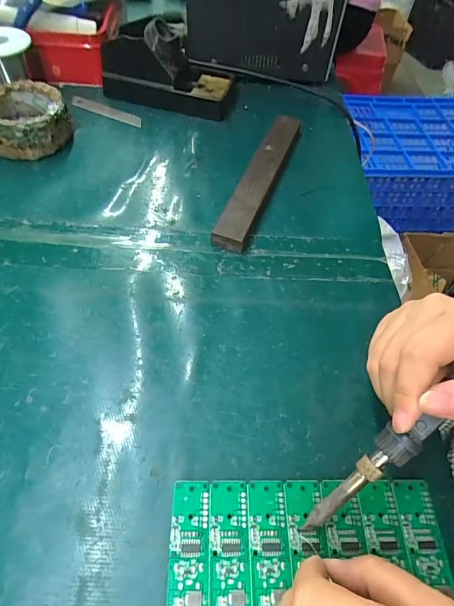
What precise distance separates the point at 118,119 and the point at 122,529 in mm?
412

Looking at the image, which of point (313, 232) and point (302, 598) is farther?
point (313, 232)

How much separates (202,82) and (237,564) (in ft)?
1.58

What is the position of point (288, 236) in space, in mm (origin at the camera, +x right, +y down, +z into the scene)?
(58, -63, 357)

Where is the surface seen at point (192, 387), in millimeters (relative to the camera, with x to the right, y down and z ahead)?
(-24, 59, 269)

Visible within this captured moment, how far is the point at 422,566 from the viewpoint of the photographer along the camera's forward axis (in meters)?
0.20

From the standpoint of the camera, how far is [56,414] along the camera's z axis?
0.25m

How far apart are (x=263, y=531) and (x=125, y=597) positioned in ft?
0.26

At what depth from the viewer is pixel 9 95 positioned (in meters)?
0.41

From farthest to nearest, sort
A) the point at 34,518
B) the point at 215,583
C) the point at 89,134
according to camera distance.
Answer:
the point at 89,134, the point at 34,518, the point at 215,583

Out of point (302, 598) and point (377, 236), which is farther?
point (377, 236)

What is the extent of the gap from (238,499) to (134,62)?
1.472 feet

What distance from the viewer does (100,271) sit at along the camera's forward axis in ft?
1.04

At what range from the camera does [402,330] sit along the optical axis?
0.710 ft

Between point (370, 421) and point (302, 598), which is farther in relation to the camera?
point (370, 421)

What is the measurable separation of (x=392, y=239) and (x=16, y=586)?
0.95m

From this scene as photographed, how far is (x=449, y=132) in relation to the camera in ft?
3.62

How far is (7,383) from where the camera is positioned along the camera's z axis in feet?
0.86

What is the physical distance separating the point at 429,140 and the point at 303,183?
89.0 cm

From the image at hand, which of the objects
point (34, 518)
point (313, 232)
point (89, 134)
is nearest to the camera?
point (34, 518)

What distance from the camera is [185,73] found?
0.46 metres

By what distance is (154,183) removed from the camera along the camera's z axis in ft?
1.27

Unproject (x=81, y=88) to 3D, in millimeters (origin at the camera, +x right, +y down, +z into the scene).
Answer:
(-178, -264, 470)
